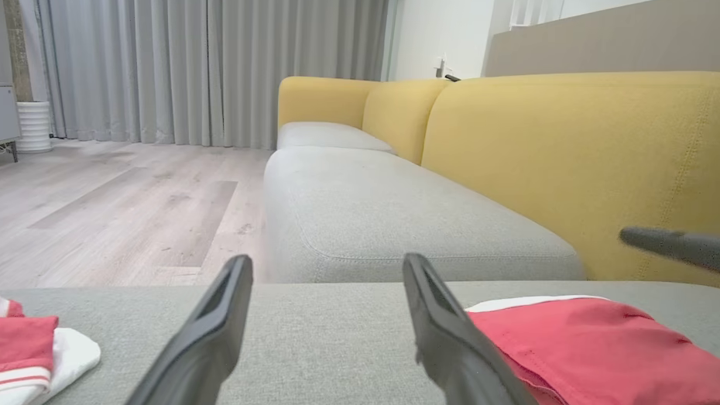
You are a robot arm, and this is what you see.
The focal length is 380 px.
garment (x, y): x=604, y=358
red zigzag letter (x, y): red zigzag letter not found
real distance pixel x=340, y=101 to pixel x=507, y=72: 1.36m
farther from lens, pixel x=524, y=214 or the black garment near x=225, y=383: no black garment in this image
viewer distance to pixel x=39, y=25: 2.95m
